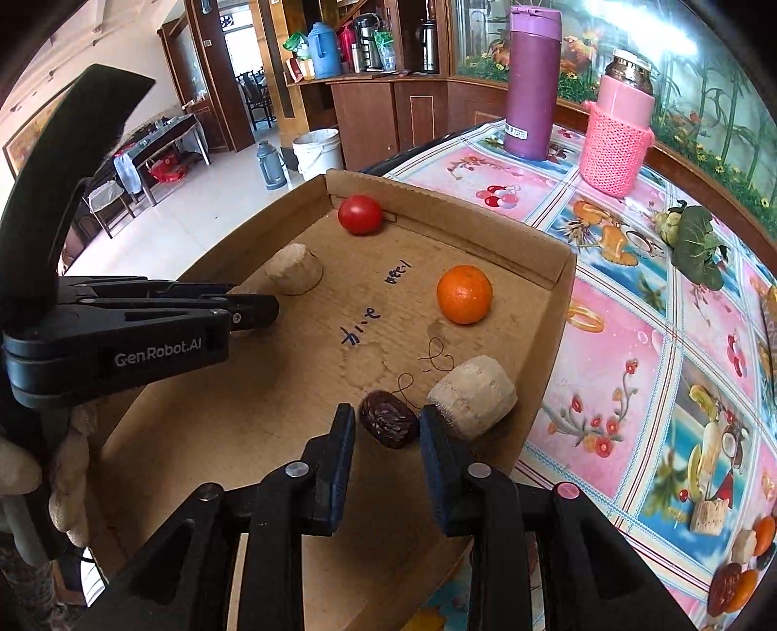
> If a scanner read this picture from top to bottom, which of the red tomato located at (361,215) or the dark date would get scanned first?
The red tomato.
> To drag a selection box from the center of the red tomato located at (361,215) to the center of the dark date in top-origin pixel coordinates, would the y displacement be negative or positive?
Positive.
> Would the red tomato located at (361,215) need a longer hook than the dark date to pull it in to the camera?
Yes.
